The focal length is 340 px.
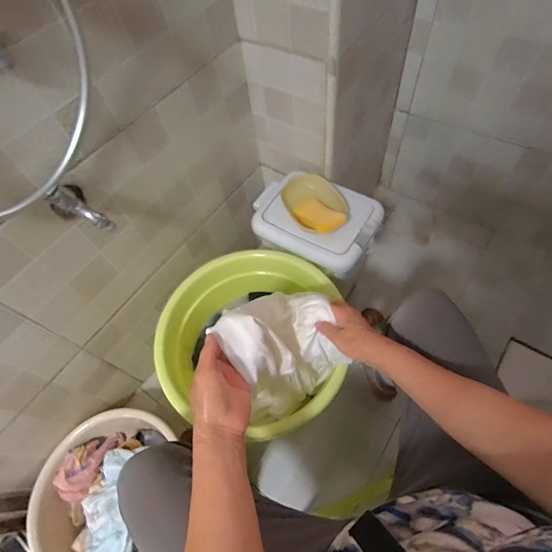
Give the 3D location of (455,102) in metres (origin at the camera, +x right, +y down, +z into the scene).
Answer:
(0.460, -0.445, 0.880)

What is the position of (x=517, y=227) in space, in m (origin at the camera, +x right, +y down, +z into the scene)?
(0.741, -0.150, 1.051)

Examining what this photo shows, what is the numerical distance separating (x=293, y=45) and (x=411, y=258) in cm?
70.8

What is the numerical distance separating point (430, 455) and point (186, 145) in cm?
64.7

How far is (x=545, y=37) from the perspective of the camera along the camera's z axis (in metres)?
0.676

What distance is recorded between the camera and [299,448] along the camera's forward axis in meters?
0.810

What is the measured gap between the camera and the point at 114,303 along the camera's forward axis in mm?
697

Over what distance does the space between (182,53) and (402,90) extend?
2.023 feet

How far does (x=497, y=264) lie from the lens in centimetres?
96.9

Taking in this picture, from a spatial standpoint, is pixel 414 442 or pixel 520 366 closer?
pixel 414 442

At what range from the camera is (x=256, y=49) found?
641 mm

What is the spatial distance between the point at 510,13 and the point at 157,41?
69.7cm

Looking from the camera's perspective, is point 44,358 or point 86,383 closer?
point 44,358

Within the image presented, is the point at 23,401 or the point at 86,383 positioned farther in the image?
the point at 86,383

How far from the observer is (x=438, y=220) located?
1.115m

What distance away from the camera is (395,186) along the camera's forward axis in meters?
1.140

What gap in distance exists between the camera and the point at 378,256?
1.094 m

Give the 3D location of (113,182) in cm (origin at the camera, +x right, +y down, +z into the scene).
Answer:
(-26.5, -15.3, 56.1)

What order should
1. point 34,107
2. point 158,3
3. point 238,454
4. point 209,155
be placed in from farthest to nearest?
point 209,155, point 158,3, point 34,107, point 238,454

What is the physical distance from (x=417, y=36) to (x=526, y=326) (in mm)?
775

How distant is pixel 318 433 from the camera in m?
0.822

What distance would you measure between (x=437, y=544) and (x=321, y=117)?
65.8cm

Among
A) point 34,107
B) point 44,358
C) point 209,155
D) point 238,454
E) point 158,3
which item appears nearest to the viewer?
point 238,454
